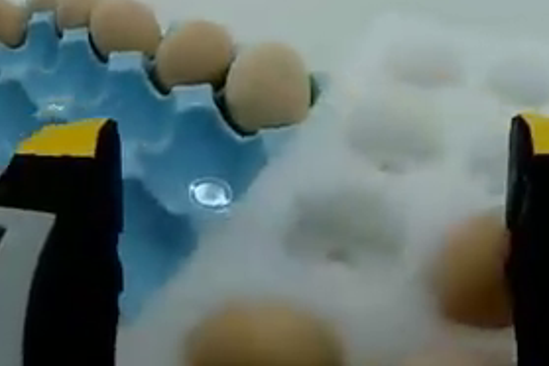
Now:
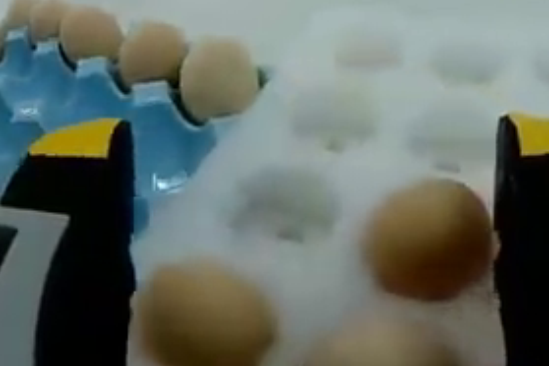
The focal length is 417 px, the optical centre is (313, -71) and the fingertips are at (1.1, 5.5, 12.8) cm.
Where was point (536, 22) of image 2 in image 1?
out of view
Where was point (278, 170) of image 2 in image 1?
[338, 191]
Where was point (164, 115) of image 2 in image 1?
[208, 122]
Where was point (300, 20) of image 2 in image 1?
[342, 24]
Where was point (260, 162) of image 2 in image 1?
[318, 182]
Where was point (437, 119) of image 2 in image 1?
[496, 141]
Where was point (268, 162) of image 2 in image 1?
[327, 182]
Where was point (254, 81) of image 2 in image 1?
[307, 91]
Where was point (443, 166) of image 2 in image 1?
[498, 190]
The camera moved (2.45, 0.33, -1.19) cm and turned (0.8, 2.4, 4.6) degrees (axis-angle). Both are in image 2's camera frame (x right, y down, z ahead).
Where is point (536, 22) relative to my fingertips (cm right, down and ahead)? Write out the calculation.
Match in image 1: out of view, so can't triangulate
Estimated depth ≈ 26.9 cm
Right of the camera ≈ 16.4 cm
Down from the camera ≈ 6.8 cm
From the fingertips = (right, down, depth) - fingertips = (16.4, 6.8, 26.9) - (1.1, 5.5, 12.8) = (15.3, 1.3, 14.1) cm
Would closing now pinch that exact spot? no
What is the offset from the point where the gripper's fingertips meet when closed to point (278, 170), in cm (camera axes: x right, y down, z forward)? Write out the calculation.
Match in image 1: (338, 191)
Lens distortion: too large to triangulate
Estimated depth ≈ 14.0 cm
Right of the camera ≈ -1.3 cm
Down from the camera ≈ 9.2 cm
From the fingertips = (right, down, depth) - fingertips = (-1.3, 9.2, 14.0) - (1.1, 5.5, 12.8) = (-2.4, 3.7, 1.2) cm
Would closing now pinch that exact spot? no
